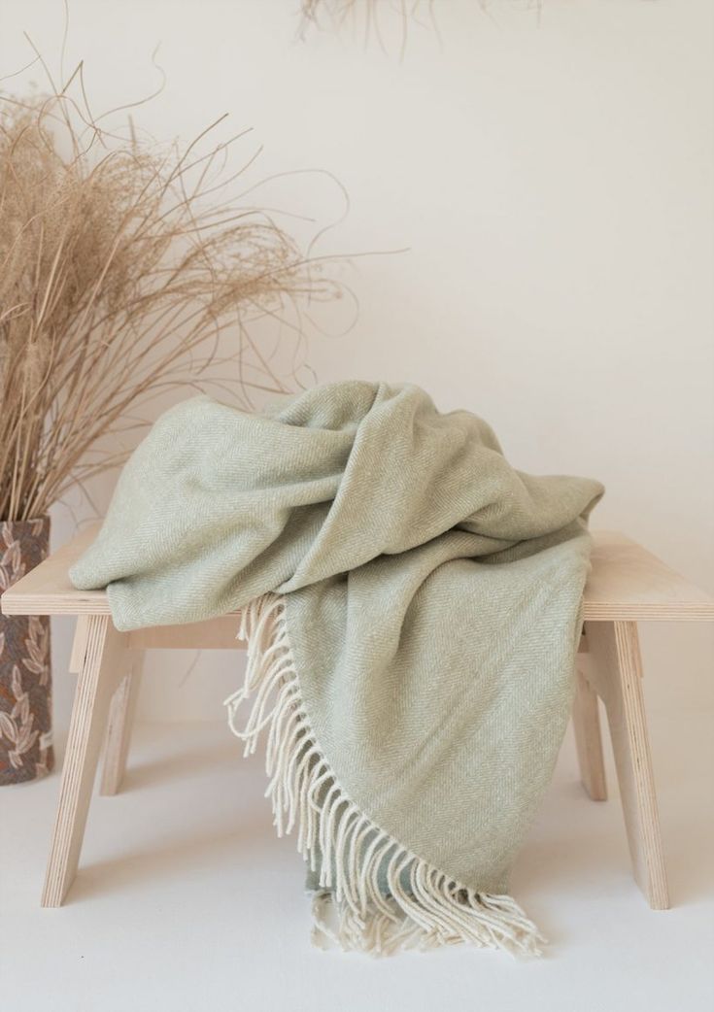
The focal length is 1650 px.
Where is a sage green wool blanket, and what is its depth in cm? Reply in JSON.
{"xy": [371, 636], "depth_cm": 208.0}
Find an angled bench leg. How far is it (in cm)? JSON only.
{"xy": [629, 749], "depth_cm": 217.5}
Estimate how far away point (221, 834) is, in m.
2.417
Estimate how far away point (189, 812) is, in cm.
250.6
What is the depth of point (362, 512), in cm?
212.1
